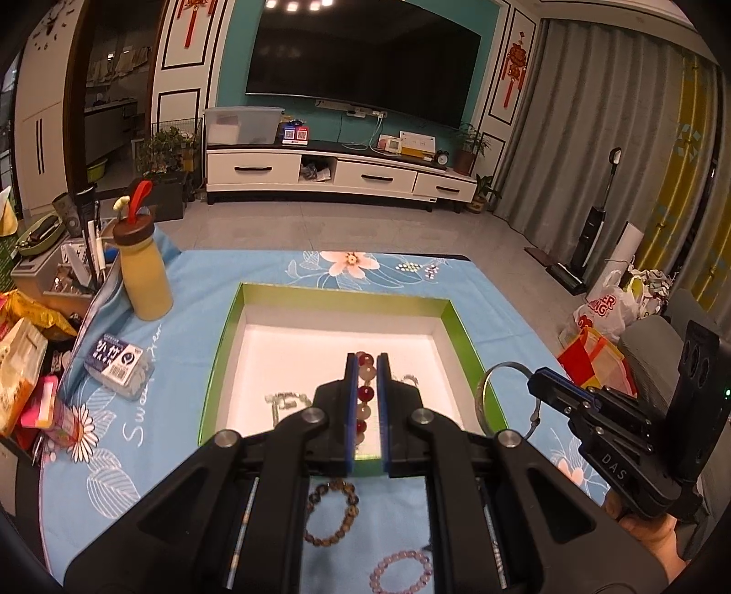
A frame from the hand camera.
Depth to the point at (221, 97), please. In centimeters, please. Looks like 139.1 centimeters.
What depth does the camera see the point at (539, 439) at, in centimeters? Roughly 29.1 centimeters from the viewpoint.
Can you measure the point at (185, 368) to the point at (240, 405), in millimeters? About 90 millimeters apart.
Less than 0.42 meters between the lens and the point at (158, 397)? Yes.
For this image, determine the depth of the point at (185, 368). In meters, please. I'd estimate 0.281 meters.
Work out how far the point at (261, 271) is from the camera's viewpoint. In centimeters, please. Close to 45.8 centimeters.
